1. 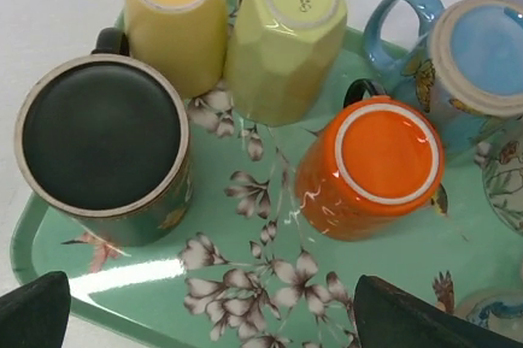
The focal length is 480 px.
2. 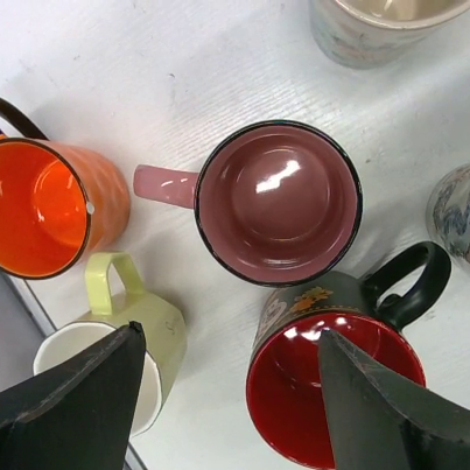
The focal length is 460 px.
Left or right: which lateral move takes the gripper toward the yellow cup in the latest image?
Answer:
Left
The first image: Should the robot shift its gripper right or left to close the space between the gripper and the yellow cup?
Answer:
Left
